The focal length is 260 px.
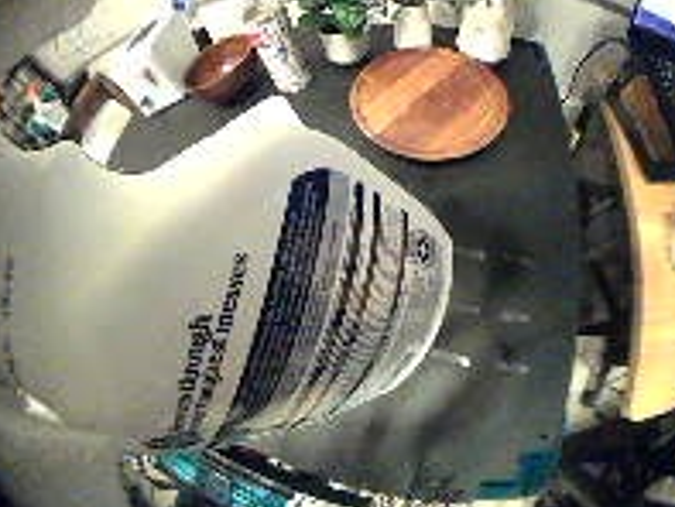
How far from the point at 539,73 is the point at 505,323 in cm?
49.6

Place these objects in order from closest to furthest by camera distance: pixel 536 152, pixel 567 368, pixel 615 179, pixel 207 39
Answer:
pixel 567 368, pixel 536 152, pixel 207 39, pixel 615 179

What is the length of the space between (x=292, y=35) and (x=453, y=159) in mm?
366

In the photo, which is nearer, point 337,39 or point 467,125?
point 467,125

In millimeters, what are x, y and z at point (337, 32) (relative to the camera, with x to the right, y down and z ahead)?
(-17, -450, 411)

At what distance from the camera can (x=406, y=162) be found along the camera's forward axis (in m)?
0.37

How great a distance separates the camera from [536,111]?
323mm

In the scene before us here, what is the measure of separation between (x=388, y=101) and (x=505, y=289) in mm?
337

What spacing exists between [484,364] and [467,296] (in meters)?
0.09

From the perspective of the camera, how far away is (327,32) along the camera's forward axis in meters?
0.40

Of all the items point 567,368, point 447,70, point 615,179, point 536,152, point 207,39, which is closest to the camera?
point 567,368

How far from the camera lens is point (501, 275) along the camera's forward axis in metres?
0.29

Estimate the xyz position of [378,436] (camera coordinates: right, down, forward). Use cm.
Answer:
(4.4, 24.0, 29.7)

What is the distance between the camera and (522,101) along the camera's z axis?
0.33 meters

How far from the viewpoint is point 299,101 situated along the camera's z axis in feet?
1.52

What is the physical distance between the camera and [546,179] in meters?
0.30

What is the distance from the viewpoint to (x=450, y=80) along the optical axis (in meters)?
0.34

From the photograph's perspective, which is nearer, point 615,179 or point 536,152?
point 536,152

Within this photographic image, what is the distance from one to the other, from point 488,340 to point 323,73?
57.9cm

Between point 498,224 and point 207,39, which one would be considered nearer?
point 498,224

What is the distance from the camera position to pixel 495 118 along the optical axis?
0.31 m

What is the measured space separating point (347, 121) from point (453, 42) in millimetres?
319

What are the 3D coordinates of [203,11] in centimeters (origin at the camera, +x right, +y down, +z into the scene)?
(-47.2, -72.7, 54.6)
